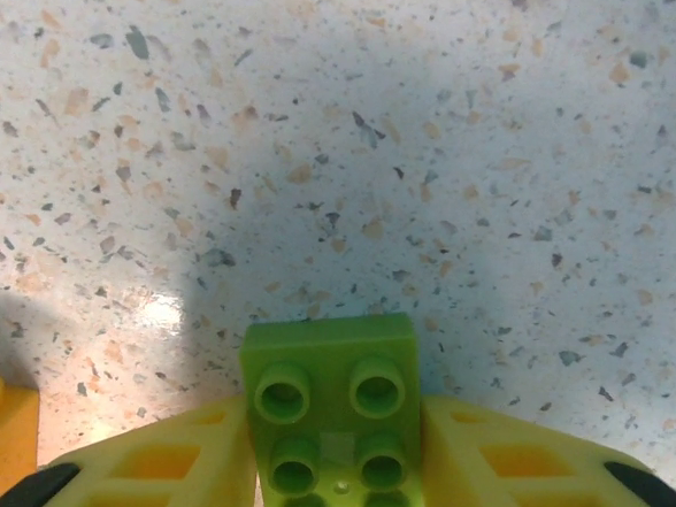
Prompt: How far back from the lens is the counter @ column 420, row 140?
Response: 0.077m

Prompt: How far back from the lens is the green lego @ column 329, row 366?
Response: 0.080m

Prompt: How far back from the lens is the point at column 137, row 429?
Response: 0.073m

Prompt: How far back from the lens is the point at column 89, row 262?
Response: 0.084m

